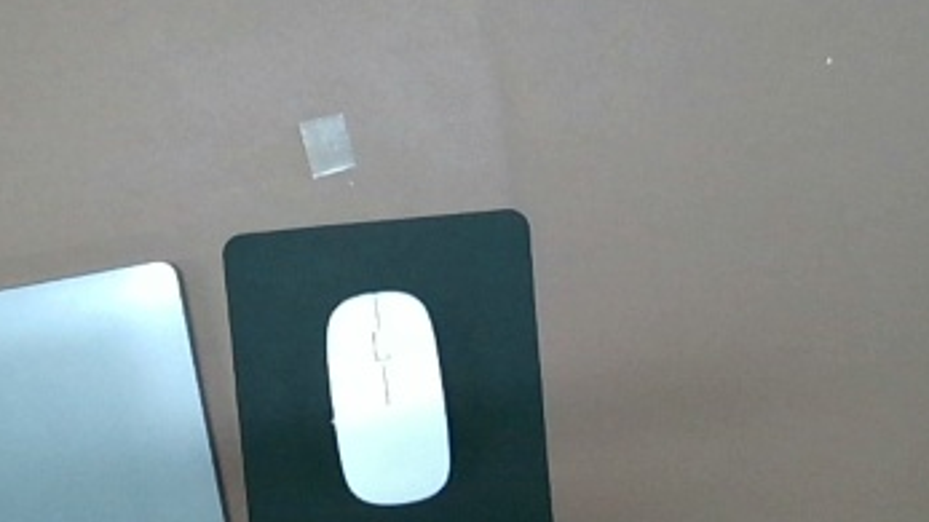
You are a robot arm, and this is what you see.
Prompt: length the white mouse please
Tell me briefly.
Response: Somewhere around 11.1 cm.

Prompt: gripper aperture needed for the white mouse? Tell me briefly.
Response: roughly 5.7 cm

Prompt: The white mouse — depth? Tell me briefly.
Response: Looks like 54.3 cm.

